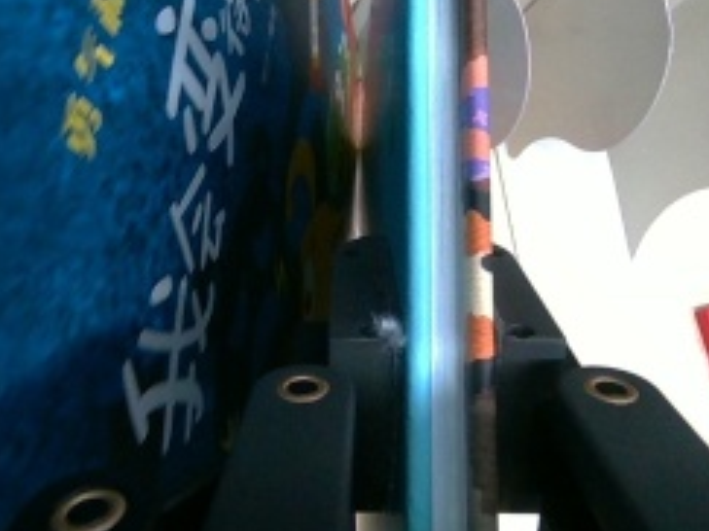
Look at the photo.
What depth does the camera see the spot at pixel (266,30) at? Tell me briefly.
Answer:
From the viewpoint of this photo, the spot at pixel (266,30) is 167 millimetres away.
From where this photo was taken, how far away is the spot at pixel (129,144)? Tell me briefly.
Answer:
Seen from the camera, the spot at pixel (129,144) lies at a depth of 102 millimetres.
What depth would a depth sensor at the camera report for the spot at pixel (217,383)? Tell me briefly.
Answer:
Along the camera's viewing axis, the spot at pixel (217,383) is 144 millimetres out.
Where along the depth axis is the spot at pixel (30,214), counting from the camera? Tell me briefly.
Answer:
The distance from the camera to the spot at pixel (30,214) is 80 millimetres.
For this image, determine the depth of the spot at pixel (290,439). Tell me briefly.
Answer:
The z-distance from the camera to the spot at pixel (290,439) is 65 millimetres.
